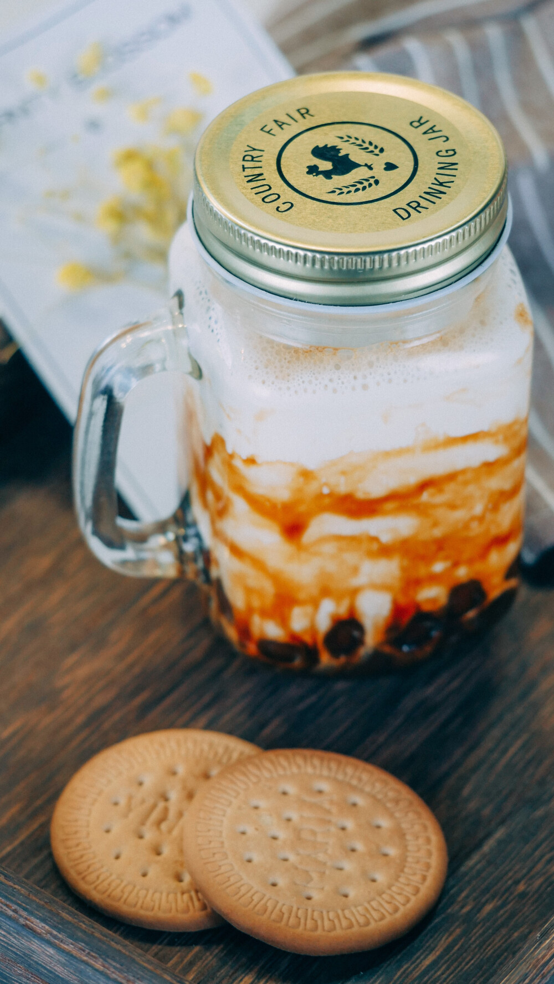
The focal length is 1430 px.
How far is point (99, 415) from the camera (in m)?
0.35
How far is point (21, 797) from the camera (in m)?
0.36
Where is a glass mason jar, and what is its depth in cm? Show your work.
Pixel: (336, 378)
Edges: (312, 668), (361, 73)
Size in the image = sqrt((361 - 312)^2 + (668 - 73)^2) = 597 px
Actual size ≈ 14.0 cm
Depth = focal length * actual size / size in the image = 1430 * 14.0 / 597 = 33.5 cm
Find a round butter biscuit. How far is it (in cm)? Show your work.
Pixel: (314, 851)
Edges: (188, 825), (445, 877)
Size in the image = sqrt((445 - 188)^2 + (877 - 825)^2) = 262 px
Actual size ≈ 5.9 cm
Depth = focal length * actual size / size in the image = 1430 * 5.9 / 262 = 32.2 cm
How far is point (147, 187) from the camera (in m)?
0.43
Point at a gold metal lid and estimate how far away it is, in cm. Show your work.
Pixel: (350, 187)
Edges: (196, 190), (504, 187)
Size in the image = sqrt((504 - 196)^2 + (190 - 187)^2) = 308 px
Actual size ≈ 6.8 cm
Depth = focal length * actual size / size in the image = 1430 * 6.8 / 308 = 31.6 cm
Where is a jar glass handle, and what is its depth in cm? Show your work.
Pixel: (102, 442)
Edges: (130, 326), (132, 574)
Size in the image = sqrt((132 - 130)^2 + (574 - 326)^2) = 248 px
Actual size ≈ 6.3 cm
Depth = focal length * actual size / size in the image = 1430 * 6.3 / 248 = 36.3 cm
